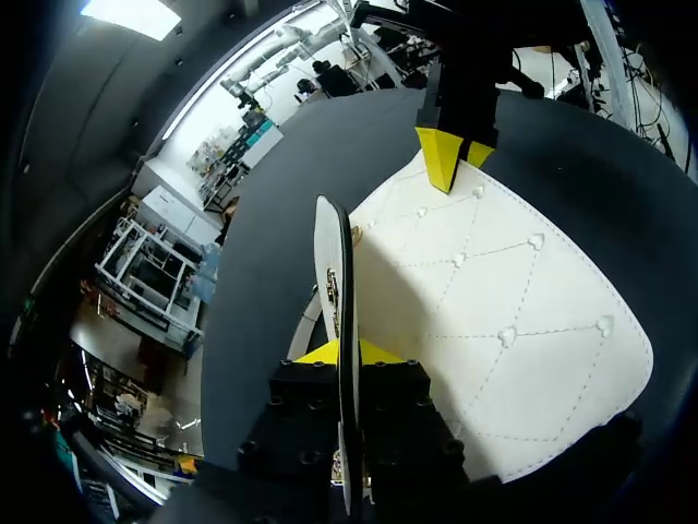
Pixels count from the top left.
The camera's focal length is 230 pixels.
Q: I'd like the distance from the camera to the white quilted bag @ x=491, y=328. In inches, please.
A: Relative to the camera, the white quilted bag @ x=491, y=328 sits at a depth of 3.3 in.
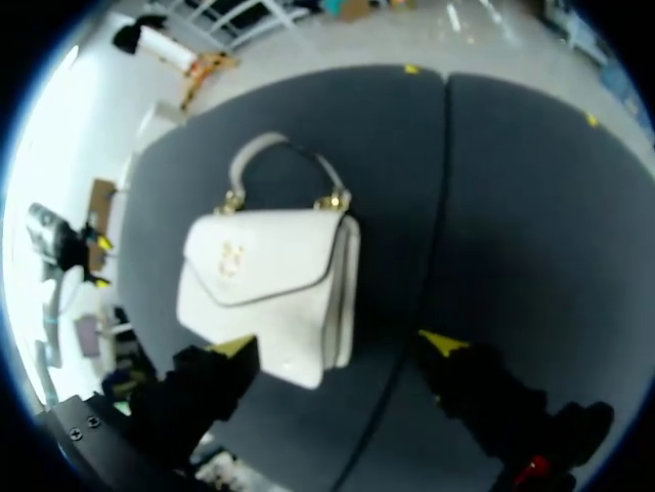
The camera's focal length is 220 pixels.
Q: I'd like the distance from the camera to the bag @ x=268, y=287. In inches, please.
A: Relative to the camera, the bag @ x=268, y=287 sits at a depth of 6.2 in.
